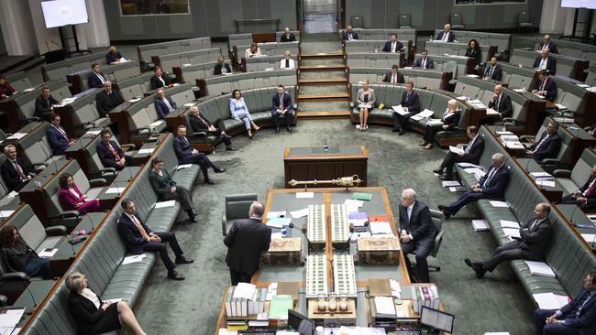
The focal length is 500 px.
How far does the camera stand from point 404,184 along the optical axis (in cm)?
967

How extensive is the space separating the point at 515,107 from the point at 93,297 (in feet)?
30.4

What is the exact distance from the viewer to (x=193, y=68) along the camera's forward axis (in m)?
14.8

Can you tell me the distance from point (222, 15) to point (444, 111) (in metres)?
12.6

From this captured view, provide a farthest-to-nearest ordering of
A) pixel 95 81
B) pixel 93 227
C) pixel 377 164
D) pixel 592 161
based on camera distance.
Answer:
pixel 95 81
pixel 377 164
pixel 592 161
pixel 93 227

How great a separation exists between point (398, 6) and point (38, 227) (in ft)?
56.8

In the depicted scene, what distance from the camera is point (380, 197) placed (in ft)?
24.6

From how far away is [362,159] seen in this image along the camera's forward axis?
9.15 meters

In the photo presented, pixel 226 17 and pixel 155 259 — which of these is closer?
pixel 155 259

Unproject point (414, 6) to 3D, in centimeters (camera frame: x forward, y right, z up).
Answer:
(2061, 478, 657)

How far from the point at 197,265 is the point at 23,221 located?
2427 mm

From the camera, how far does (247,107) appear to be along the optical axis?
13055 mm

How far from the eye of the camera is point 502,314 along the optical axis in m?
6.05

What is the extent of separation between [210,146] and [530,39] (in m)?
12.0

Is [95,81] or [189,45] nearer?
[95,81]

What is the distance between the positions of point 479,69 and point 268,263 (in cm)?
1090

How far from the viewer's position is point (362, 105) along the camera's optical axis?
12.6 meters

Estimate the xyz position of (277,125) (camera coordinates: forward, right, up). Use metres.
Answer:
(12.79, -0.52, 1.06)

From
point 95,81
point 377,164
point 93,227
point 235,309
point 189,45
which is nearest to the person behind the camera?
point 235,309

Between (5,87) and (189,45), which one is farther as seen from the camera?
(189,45)

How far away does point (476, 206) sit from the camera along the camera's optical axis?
28.6 feet

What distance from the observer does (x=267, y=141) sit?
1230cm

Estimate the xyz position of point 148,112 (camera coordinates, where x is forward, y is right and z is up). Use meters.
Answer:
(11.56, -3.44, 1.27)
